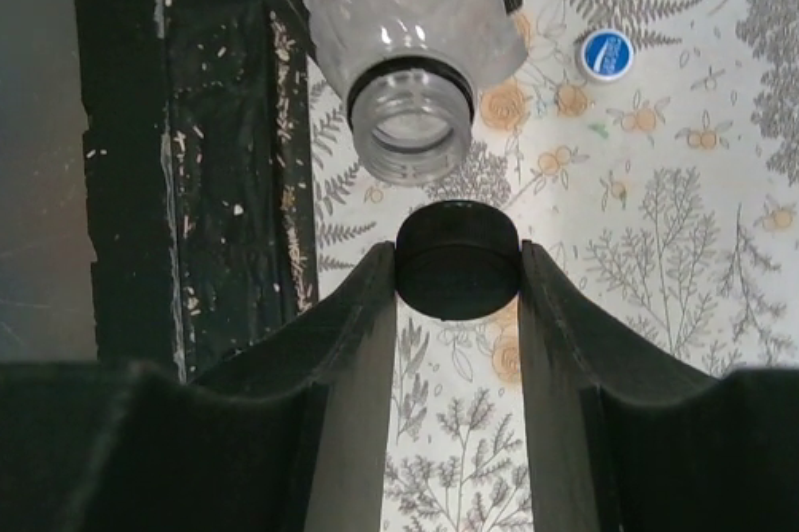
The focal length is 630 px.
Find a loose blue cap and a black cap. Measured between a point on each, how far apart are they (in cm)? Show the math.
Loose blue cap: pixel (605, 54), depth ~ 34.4 cm
Black cap: pixel (459, 258), depth ~ 13.6 cm
Offset in the image plane ~ 11.5 cm
Depth offset = 34.4 - 13.6 = 20.8 cm
Straight-line distance = sqrt(offset in the image plane**2 + depth offset**2) = sqrt(11.5**2 + 20.8**2) = 23.8 cm
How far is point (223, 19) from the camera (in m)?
0.381
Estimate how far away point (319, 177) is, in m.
0.370
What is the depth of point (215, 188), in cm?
37.9
